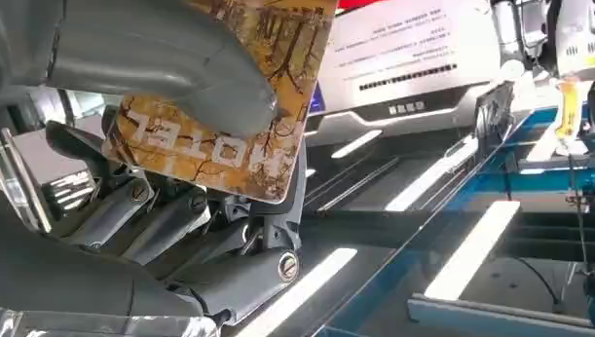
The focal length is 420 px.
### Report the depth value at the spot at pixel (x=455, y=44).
The spot at pixel (x=455, y=44) sits about 6.34m away.

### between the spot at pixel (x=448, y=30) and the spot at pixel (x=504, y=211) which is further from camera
The spot at pixel (x=448, y=30) is further.

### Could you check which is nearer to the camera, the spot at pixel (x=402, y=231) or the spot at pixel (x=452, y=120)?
The spot at pixel (x=402, y=231) is closest.

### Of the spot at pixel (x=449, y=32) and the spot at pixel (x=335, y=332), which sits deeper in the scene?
The spot at pixel (x=449, y=32) is the more distant one.

